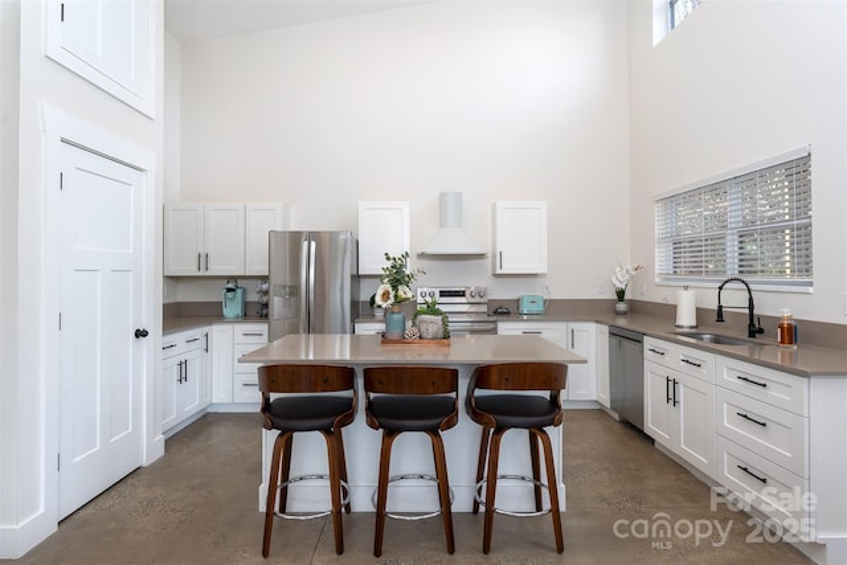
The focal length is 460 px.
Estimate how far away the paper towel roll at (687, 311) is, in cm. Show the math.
Edges: (686, 288), (686, 328)
Real size ≈ 31.0 cm
Apparent size = 328 − 288 = 40 px
Distance = focal length × real size / apparent size = 460 × 31.0 / 40 = 356.5 cm
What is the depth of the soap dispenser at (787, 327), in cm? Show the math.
Edges: (787, 309), (787, 346)
Real size ≈ 22.0 cm
Apparent size = 346 − 309 = 37 px
Distance = focal length × real size / apparent size = 460 × 22.0 / 37 = 273.5 cm
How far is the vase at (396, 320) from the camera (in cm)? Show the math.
Edges: (395, 305), (395, 339)
Real size ≈ 21.1 cm
Apparent size = 339 − 305 = 34 px
Distance = focal length × real size / apparent size = 460 × 21.1 / 34 = 285.5 cm
